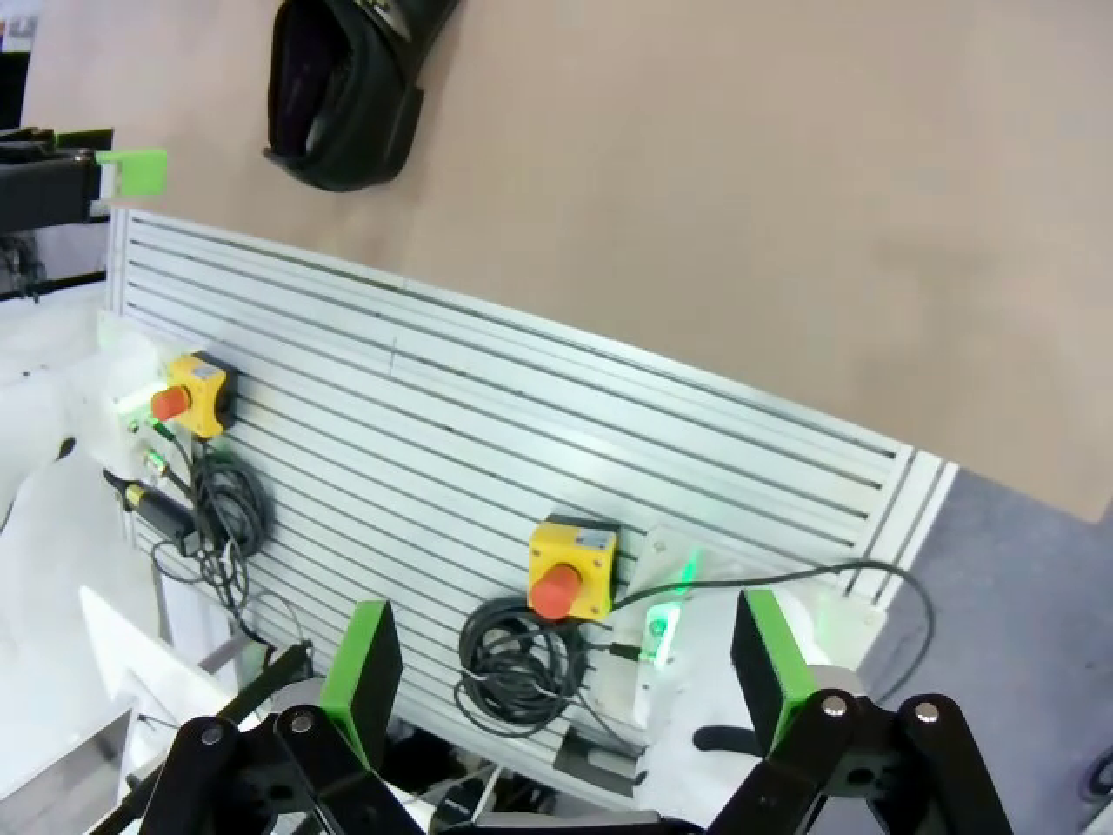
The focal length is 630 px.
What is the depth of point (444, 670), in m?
0.733
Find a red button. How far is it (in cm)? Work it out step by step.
Position in the image: (553, 592)
Endpoints: (542, 616), (567, 566)
Size in pixels = sqrt((567 - 542)**2 + (616 - 566)**2) = 56 px
True size ~ 4.9 cm
Depth = focal length * true size / size in pixels = 630 * 4.9 / 56 = 55.1 cm
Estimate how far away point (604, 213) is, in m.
0.371
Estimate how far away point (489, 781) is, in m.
0.745
